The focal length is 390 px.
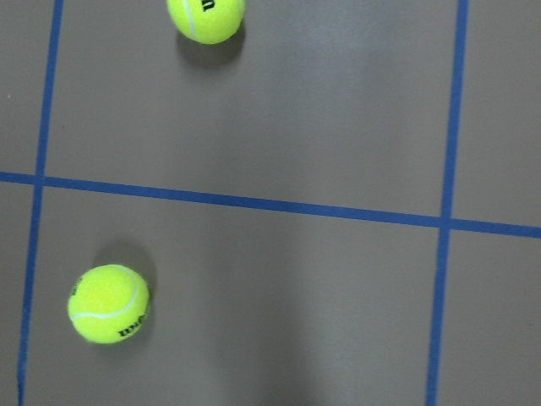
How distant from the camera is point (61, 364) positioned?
0.399 meters

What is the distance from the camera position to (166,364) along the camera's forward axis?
38.8 cm

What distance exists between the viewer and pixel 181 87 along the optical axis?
39.0 cm

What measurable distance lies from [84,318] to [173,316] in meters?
0.086

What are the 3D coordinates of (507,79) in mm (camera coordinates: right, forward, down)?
(219, 360, -113)

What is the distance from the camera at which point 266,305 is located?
1.245 ft

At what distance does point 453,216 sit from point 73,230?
14.75 inches

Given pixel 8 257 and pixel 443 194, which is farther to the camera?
pixel 8 257

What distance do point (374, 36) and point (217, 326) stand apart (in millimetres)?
319

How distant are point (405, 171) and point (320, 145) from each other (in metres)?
0.083

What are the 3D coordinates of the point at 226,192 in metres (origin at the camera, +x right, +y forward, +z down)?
(-0.044, 0.384, -0.009)

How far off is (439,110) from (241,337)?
0.288 meters

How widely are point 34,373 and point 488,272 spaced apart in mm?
462

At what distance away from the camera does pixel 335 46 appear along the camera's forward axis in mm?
376

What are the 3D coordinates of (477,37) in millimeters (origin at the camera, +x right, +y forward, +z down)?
(193, 363, -153)

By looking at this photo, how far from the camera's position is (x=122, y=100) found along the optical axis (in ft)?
1.297

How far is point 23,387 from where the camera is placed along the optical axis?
1.322 feet

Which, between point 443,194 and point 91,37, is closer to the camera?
point 443,194

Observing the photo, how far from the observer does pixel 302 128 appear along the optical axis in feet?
1.239

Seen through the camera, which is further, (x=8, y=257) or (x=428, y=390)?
(x=8, y=257)

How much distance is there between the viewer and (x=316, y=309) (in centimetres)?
37.5
